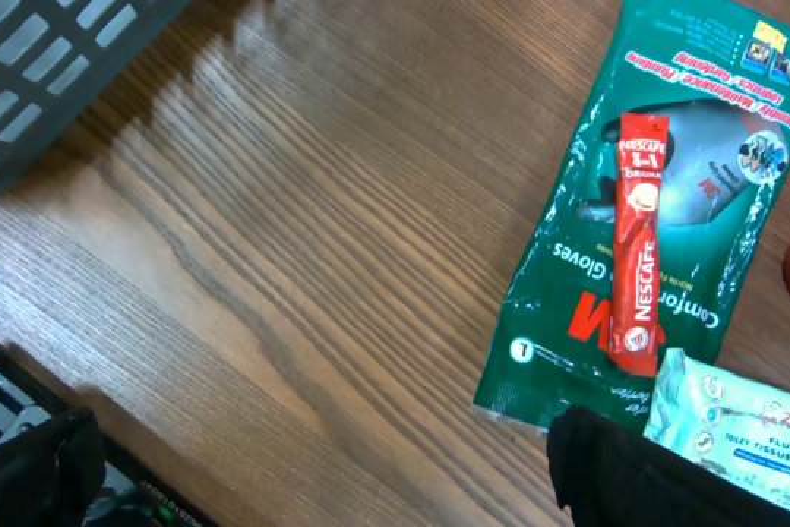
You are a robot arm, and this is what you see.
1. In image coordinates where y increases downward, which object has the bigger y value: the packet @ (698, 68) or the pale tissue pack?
The pale tissue pack.
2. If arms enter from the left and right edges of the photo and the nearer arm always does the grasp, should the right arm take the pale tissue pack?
Yes.
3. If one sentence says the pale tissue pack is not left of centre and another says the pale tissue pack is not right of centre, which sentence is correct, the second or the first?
The first.
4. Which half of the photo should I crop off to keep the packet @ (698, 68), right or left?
Left.
